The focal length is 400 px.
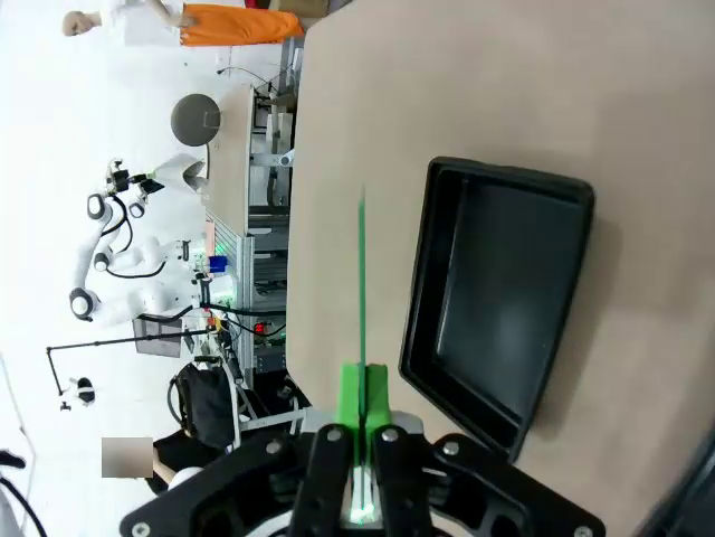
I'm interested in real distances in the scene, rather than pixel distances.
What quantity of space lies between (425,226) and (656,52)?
214mm

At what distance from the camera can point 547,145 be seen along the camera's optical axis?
9.28 inches

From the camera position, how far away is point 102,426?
277.1cm

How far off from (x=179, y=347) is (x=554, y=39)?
9.922ft

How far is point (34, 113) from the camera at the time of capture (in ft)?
6.734

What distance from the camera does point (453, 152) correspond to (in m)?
0.316

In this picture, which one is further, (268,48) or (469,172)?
(268,48)

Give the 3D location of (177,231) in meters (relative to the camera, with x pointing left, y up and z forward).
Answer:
(1.404, 0.378, 2.886)

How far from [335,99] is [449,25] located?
217 millimetres

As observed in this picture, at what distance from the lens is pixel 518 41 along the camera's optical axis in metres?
0.240

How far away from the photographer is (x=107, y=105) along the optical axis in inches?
92.98

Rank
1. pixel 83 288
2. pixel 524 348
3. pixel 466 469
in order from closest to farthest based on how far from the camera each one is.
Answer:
pixel 466 469, pixel 524 348, pixel 83 288

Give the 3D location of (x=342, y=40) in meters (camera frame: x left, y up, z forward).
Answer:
(0.019, 0.311, 0.457)

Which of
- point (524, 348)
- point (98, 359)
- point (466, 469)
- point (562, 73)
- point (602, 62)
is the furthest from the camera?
point (98, 359)

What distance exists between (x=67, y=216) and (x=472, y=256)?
3119mm

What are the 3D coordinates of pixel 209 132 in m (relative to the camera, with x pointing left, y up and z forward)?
(0.696, 0.691, 1.708)

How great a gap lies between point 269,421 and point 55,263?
6.899ft

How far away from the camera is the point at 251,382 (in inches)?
96.02

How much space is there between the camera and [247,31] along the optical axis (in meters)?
1.917

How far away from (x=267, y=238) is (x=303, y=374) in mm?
1038

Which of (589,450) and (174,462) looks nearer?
(589,450)

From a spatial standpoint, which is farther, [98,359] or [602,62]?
[98,359]

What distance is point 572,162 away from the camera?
8.72 inches
